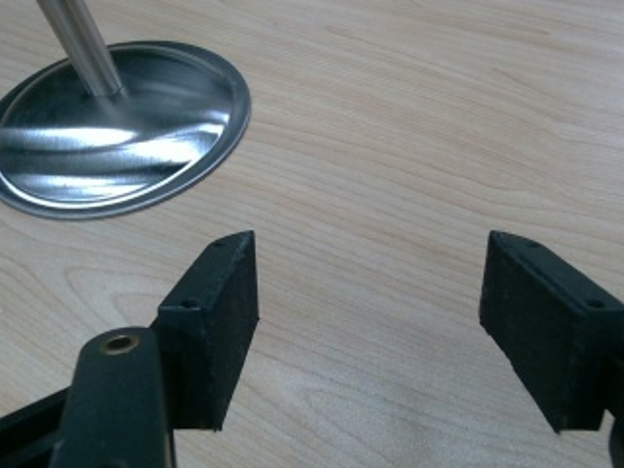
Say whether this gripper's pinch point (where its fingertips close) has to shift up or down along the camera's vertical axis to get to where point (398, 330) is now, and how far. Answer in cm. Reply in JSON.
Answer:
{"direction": "down", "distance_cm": 3.1}

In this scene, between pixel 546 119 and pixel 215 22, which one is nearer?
pixel 546 119

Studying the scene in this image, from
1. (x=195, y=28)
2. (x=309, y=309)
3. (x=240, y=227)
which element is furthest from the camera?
(x=195, y=28)

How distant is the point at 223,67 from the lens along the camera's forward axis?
10.33 inches

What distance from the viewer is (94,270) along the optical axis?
0.19 m

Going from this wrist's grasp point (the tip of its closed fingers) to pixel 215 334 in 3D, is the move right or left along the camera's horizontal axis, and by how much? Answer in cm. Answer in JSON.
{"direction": "left", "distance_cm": 3.1}

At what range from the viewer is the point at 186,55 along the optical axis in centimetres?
26.8

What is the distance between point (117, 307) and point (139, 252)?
27 mm

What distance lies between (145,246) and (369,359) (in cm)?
11.1

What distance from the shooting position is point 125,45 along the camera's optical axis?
0.911 ft

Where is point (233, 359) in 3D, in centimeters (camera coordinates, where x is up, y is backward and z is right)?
(-2.4, -8.3, -1.5)

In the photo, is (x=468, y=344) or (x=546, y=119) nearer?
(x=468, y=344)

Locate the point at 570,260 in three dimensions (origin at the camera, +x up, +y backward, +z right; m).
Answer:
(-0.011, -0.177, 0.112)

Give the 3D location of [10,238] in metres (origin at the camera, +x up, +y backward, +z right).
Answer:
(-0.002, -0.200, -0.138)

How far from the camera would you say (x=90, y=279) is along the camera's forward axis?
0.18 m

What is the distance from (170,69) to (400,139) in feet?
0.47

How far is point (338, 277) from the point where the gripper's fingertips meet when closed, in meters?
0.07

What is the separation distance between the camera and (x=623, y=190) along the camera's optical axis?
19.9 cm

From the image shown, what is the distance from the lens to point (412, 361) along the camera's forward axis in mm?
158

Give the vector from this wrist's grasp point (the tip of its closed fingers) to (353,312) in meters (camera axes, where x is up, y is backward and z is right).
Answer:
(-0.025, -0.058, 0.002)

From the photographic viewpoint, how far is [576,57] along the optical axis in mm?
263

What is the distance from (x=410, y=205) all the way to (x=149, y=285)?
0.400ft

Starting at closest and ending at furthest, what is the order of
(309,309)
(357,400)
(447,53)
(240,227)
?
1. (357,400)
2. (309,309)
3. (240,227)
4. (447,53)

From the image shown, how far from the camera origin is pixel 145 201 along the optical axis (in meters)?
0.21

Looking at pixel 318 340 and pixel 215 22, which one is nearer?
pixel 318 340

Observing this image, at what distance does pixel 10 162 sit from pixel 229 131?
11.1 centimetres

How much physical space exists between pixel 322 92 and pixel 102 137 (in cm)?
12.3
